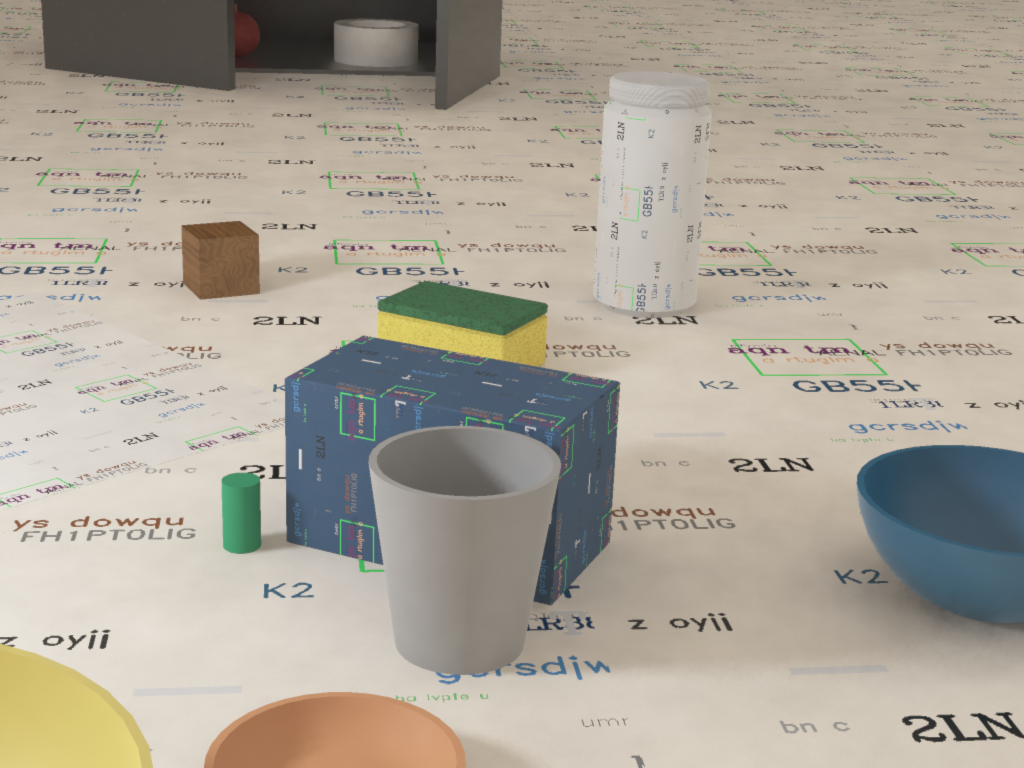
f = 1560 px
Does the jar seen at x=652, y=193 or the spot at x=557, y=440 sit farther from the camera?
jar seen at x=652, y=193
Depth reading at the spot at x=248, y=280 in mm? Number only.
1043
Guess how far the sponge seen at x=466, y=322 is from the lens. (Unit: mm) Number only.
886
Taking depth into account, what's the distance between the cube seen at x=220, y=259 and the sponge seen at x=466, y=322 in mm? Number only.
225
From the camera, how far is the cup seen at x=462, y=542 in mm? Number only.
561
